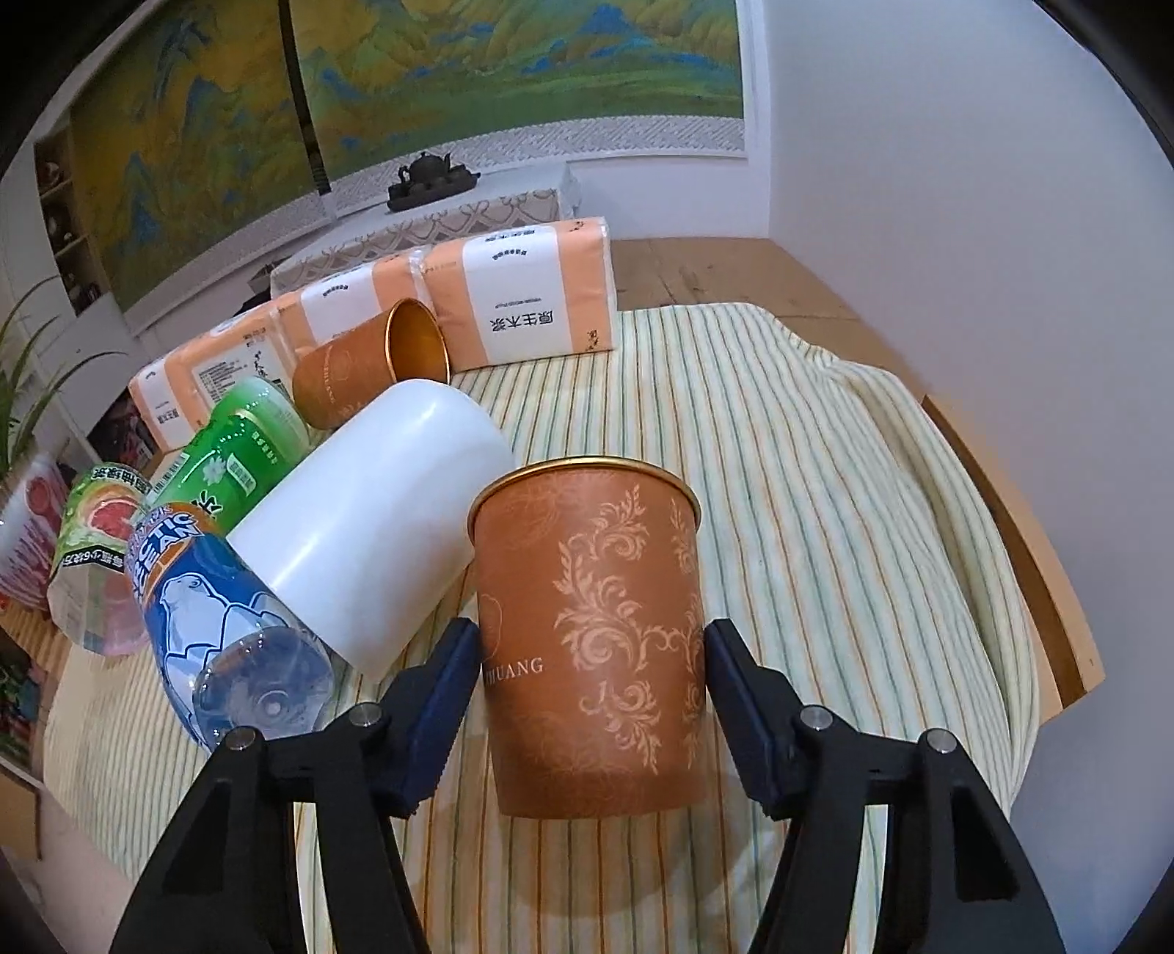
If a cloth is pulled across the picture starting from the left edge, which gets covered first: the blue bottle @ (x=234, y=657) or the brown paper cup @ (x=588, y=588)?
the blue bottle
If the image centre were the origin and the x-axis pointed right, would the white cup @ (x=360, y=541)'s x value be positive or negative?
negative
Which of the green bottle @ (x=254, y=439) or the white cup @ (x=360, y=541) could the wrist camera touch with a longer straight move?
the green bottle
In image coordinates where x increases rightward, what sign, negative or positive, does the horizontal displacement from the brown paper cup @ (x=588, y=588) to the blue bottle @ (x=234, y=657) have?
negative
